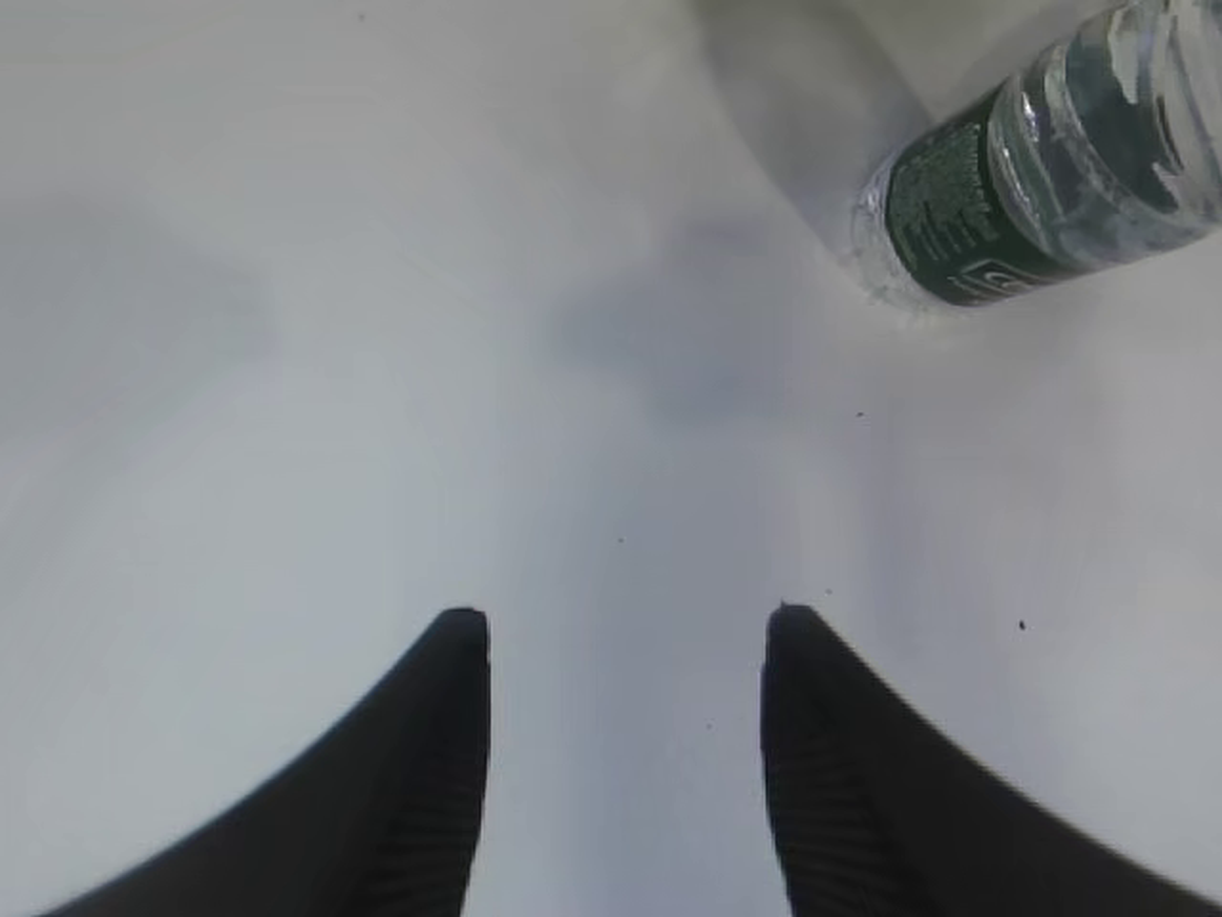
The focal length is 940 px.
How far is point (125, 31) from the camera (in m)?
0.28
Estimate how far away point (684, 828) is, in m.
0.30
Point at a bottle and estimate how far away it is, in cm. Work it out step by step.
Pixel: (1083, 167)
Edge pixels: (1020, 70), (1080, 274)
Apparent size = √((1080 - 1020)² + (274 - 70)²) = 213 px
Physical size ≈ 5.5 cm
Distance = focal length · physical size / apparent size = 940 · 5.5 / 213 = 24.3 cm
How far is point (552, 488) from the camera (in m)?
0.30
